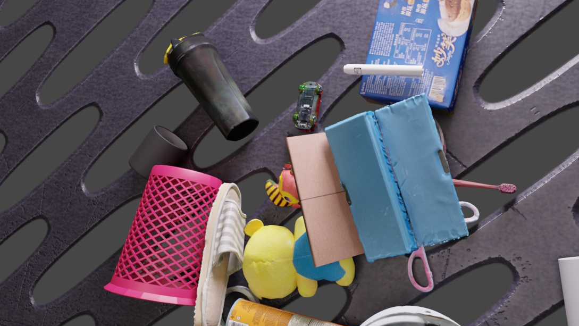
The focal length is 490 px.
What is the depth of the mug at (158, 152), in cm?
96.9
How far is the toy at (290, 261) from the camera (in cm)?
85.0
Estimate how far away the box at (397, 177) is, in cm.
75.7
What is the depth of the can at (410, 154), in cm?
81.1
